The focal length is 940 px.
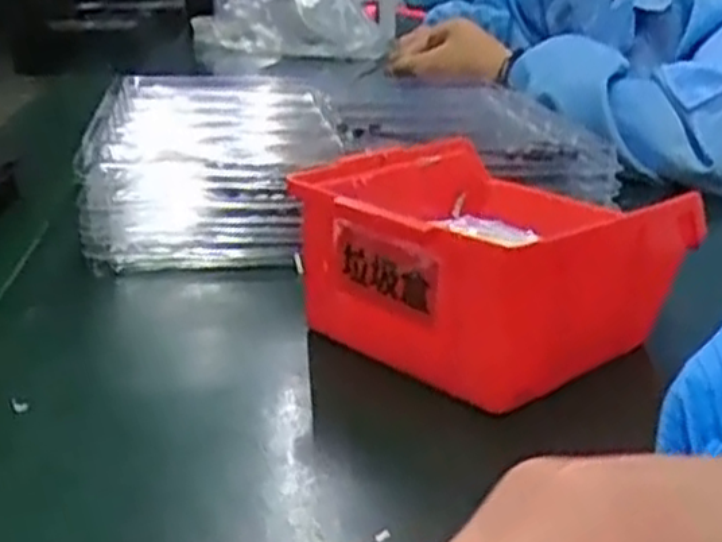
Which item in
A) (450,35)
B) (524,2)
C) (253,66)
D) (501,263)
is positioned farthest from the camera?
(253,66)

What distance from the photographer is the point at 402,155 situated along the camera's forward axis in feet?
1.413

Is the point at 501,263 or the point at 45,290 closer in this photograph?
the point at 501,263

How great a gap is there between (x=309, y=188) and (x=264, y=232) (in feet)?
0.299

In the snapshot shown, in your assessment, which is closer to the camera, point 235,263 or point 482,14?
point 235,263

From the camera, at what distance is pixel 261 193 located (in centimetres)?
46.9

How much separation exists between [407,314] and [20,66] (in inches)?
38.38

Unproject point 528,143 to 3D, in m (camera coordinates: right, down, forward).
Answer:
(0.093, -0.071, 0.523)

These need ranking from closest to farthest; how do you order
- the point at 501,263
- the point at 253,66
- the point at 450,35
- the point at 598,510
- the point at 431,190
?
the point at 598,510, the point at 501,263, the point at 431,190, the point at 450,35, the point at 253,66

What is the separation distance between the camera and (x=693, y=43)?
2.084 ft

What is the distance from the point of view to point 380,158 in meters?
0.421

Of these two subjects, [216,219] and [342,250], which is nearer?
[342,250]

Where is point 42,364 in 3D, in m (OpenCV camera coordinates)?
(-0.131, 0.039, 0.392)

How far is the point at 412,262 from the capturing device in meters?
0.347

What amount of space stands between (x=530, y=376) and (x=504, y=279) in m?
0.042

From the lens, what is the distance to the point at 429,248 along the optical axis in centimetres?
33.4

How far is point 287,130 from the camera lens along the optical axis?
1.011m

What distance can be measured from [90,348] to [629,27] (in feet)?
1.707

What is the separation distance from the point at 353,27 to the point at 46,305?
25.38 inches

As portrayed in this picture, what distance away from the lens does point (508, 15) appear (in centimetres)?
91.7

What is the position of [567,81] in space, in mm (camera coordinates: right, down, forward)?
(138, -126, 627)

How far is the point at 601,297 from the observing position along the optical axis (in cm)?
34.8

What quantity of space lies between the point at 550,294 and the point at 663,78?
1.122 feet
